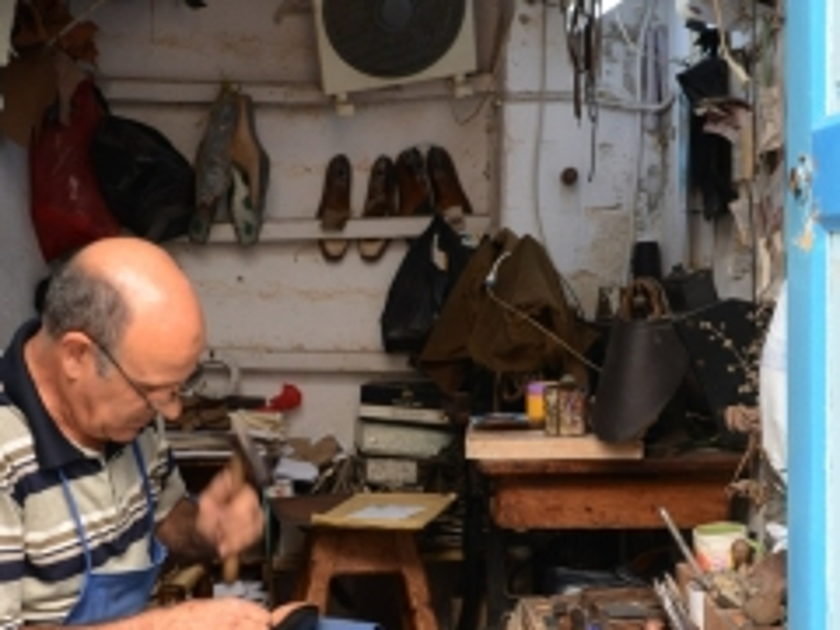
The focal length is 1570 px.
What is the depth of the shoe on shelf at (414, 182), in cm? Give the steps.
Edges: (410, 147), (416, 216)
True size ≈ 29.8 cm
Apparent size = sqrt((416 - 410)^2 + (216 - 147)^2) = 69 px
Depth = focal length * true size / apparent size = 1570 * 29.8 / 69 = 678.1 cm
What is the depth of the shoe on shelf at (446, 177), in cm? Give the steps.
Edges: (429, 146), (458, 217)
True size ≈ 32.7 cm
Apparent size = sqrt((458 - 429)^2 + (217 - 146)^2) = 77 px
Depth = focal length * true size / apparent size = 1570 * 32.7 / 77 = 666.7 cm
